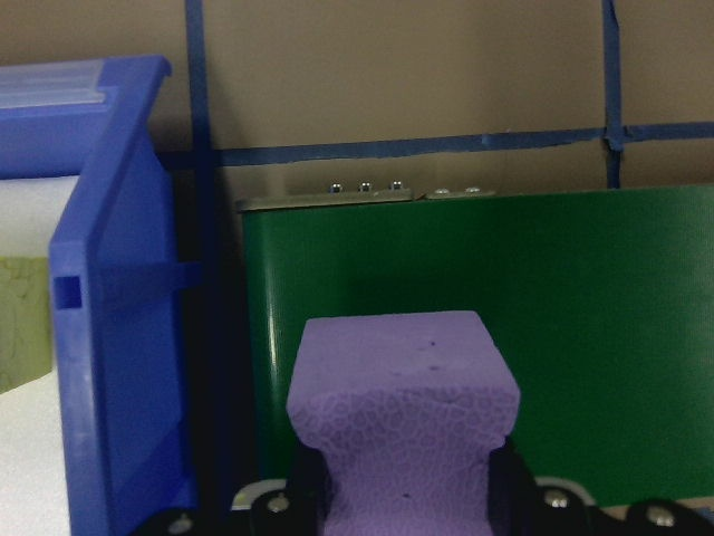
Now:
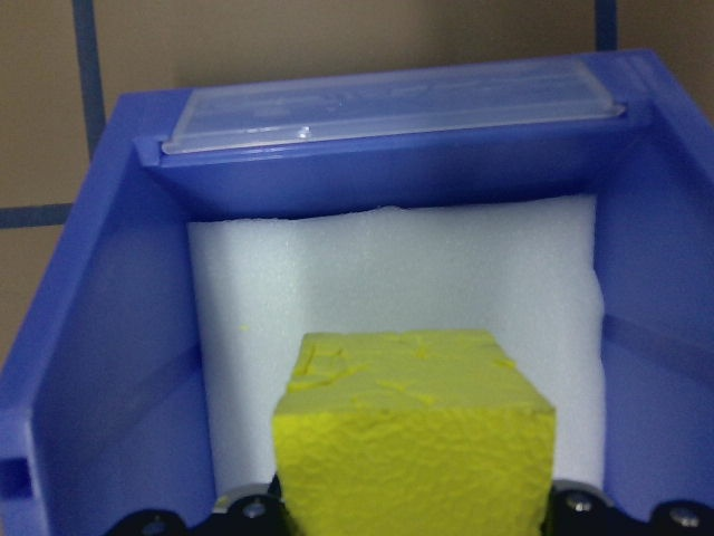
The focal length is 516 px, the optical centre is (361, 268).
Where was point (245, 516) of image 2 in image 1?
on the gripper
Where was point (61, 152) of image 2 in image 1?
out of view
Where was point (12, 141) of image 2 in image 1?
out of view
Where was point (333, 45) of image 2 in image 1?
out of view
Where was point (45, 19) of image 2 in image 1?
out of view
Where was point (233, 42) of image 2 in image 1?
out of view
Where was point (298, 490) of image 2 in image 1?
on the gripper
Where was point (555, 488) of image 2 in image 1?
on the gripper
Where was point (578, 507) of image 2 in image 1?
on the gripper
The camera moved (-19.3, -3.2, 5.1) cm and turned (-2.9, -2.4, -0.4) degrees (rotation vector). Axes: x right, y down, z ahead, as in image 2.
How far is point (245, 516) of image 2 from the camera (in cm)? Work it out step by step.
Match in image 1: it moves with the camera, so can't triangulate
Estimated depth ≈ 10.7 cm
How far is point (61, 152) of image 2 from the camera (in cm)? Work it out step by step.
Match in image 1: out of view, so can't triangulate
Estimated depth ≈ 25.5 cm
